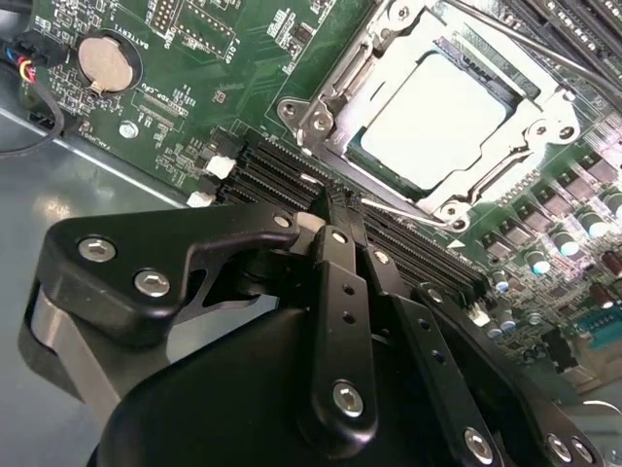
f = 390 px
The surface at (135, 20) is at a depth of 13.7 cm.
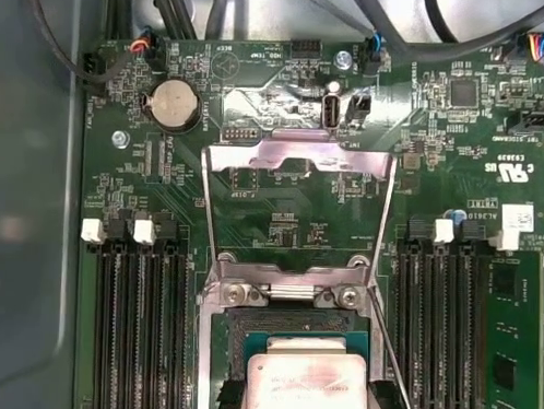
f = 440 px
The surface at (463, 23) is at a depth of 20.2 cm.
